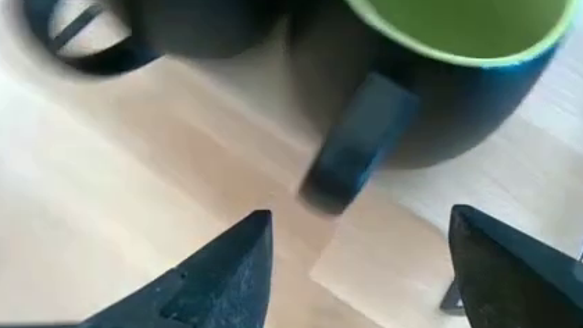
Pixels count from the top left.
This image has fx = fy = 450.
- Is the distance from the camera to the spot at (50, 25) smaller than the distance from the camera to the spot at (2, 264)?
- yes
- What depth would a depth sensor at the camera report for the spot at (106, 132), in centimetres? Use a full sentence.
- From the lens, the spot at (106, 132) is about 38.8 centimeters away.
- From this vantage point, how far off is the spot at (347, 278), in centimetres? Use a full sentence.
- The camera depth at the spot at (347, 278) is 35.1 centimeters.
